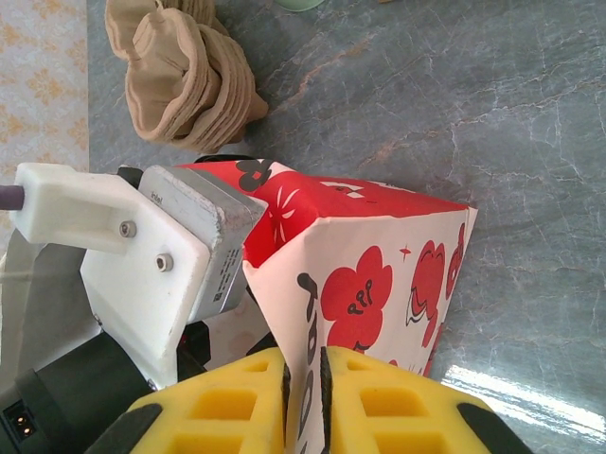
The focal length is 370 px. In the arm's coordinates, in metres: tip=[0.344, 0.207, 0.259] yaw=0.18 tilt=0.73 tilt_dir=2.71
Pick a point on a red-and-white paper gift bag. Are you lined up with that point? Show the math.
Red-and-white paper gift bag: pixel (352, 260)
Going straight down, the gripper lands at: (308, 362)
Gap right in the image ≈ -0.002 m
Gap up in the image ≈ 0.022 m
Image right, in the arm's axes = (cos(yaw), sin(yaw)) = (cos(0.18), sin(0.18)) = (0.984, 0.179)
Image up, in the arm's axes = (-sin(yaw), cos(yaw)) = (-0.179, 0.984)
Move = gap right × image right + gap up × image up = -0.002 × (0.984, 0.179) + 0.022 × (-0.179, 0.984) = (-0.006, 0.021) m
Goal = tip + move = (0.344, 0.207) + (-0.006, 0.021) = (0.338, 0.228) m
Length of the move = √((-0.006)² + 0.021²) = 0.022 m
Lined up (within 0.02 m)? 0.022 ≥ 0.02, so no
